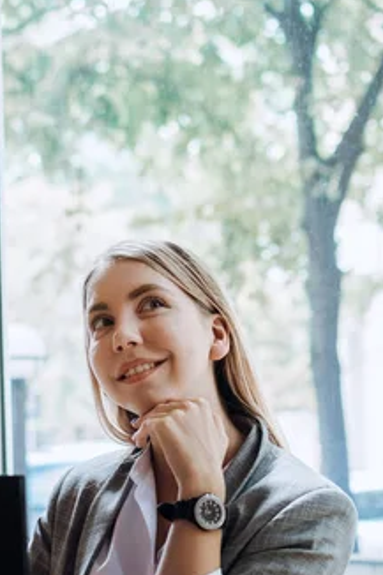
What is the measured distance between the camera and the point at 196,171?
2.53 m

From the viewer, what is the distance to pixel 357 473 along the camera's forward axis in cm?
233

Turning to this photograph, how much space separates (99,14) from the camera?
2.69 metres

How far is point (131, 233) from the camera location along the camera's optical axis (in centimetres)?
260

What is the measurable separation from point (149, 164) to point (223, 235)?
9.3 inches

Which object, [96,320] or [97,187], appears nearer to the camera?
[96,320]

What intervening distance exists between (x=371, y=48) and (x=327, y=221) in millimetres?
311

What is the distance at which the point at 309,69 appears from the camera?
7.86ft

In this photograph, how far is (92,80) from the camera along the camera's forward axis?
270 centimetres

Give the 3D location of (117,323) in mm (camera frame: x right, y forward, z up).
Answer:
(-112, 1962, -55)

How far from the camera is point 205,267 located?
2.05 metres

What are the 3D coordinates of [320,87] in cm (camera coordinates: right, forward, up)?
(23, 238, 36)

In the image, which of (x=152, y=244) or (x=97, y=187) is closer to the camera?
(x=152, y=244)

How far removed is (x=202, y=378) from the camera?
199cm

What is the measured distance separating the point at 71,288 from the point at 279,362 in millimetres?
527

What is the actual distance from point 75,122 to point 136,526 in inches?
43.1

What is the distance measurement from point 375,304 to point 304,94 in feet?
1.35

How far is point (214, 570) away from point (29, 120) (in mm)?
1401

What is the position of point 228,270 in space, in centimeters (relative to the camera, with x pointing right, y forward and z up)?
(7, 246, 3)

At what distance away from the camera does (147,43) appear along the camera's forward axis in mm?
2626

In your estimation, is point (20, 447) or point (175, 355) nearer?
point (175, 355)
